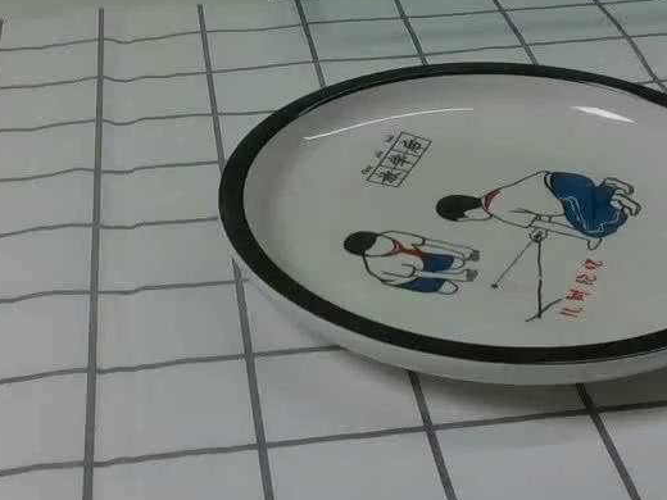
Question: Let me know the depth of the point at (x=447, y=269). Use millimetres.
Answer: 376 millimeters.

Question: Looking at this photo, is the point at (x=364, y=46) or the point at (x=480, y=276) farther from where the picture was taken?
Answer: The point at (x=364, y=46).

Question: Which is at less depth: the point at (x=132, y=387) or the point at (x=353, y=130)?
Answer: The point at (x=132, y=387).

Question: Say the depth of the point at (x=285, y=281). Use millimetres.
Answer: 341 millimeters.

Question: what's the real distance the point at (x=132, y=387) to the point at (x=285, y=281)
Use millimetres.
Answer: 54 millimeters.

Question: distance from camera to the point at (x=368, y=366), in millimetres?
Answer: 342 millimeters.

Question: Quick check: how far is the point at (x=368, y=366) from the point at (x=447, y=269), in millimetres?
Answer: 51 millimeters.

